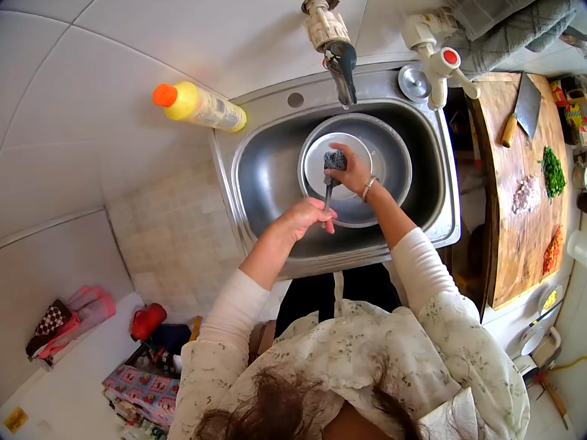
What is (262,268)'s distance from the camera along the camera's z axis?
38.2 centimetres

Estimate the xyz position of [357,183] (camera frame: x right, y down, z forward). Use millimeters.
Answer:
(122, -71, 439)

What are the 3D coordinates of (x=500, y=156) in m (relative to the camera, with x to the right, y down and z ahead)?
(0.510, -0.156, 0.403)

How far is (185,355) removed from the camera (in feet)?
0.882

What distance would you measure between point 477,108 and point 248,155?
574 millimetres

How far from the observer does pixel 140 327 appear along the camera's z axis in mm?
1226

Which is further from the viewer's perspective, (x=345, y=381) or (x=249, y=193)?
(x=249, y=193)

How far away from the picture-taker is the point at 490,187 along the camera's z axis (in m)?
0.452

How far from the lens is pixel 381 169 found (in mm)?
544

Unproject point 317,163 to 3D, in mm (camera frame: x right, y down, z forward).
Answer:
(55, -127, 523)

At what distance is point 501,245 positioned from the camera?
45.6cm

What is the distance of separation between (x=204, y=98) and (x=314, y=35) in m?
0.168

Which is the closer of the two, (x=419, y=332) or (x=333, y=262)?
(x=419, y=332)

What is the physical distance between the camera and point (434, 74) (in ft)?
0.595

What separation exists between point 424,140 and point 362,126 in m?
0.145

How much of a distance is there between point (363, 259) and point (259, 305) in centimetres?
23.9

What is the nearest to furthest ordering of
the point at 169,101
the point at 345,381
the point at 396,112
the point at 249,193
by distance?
the point at 345,381 < the point at 169,101 < the point at 396,112 < the point at 249,193

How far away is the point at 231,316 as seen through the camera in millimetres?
343

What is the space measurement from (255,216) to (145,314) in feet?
4.462

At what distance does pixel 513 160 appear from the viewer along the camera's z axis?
395 mm

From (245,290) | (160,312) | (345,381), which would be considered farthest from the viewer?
(160,312)

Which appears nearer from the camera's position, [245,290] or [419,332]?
[419,332]

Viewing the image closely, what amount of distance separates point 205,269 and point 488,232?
59.65 inches
